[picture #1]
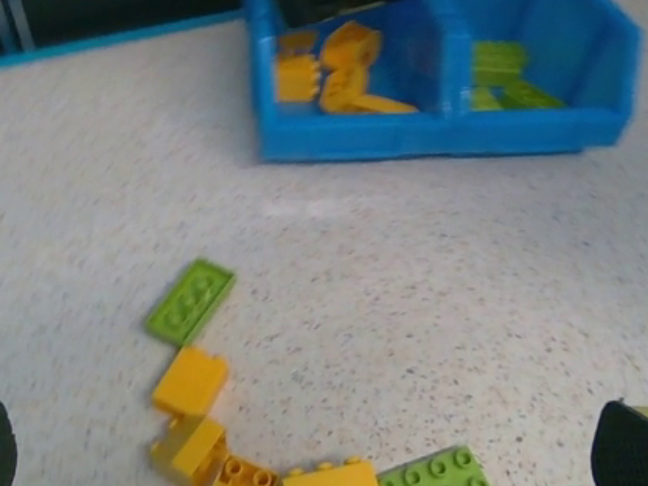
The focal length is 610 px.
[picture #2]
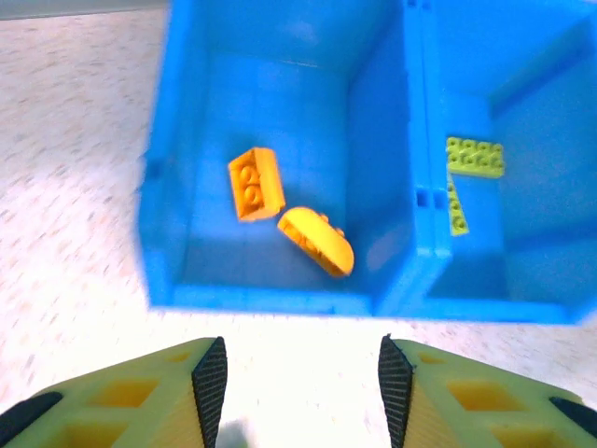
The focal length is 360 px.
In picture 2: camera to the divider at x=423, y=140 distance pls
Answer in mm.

210

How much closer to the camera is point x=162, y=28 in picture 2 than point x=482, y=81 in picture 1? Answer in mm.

282

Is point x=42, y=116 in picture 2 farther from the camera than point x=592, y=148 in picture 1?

nope

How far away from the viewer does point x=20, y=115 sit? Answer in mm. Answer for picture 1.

528

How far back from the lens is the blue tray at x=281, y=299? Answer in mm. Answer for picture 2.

230

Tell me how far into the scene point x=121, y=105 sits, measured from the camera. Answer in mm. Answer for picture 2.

294

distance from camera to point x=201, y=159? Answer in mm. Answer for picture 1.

509

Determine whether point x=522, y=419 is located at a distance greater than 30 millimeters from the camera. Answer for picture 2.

yep

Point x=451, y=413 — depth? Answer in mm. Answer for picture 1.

377

